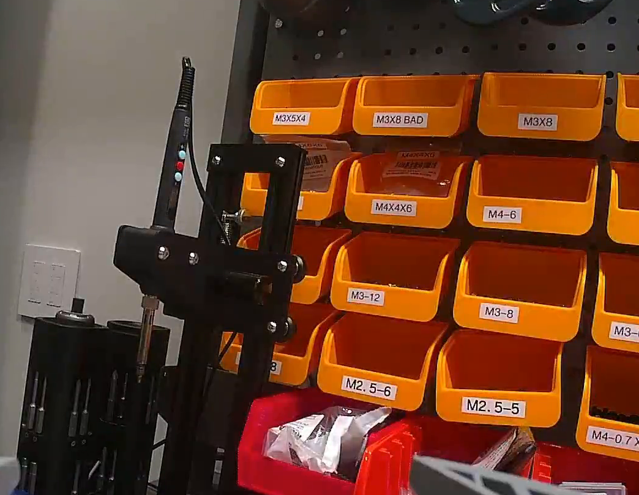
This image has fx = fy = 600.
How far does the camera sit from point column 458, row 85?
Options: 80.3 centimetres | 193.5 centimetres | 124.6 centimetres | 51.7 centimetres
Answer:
51.7 centimetres
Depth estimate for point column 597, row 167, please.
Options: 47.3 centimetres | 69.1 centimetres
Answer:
47.3 centimetres
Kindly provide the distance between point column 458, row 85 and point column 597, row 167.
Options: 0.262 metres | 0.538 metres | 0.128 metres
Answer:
0.128 metres
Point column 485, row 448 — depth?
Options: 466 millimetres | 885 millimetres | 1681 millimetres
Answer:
466 millimetres
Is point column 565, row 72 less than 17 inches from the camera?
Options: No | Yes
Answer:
No
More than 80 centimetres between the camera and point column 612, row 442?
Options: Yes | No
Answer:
No
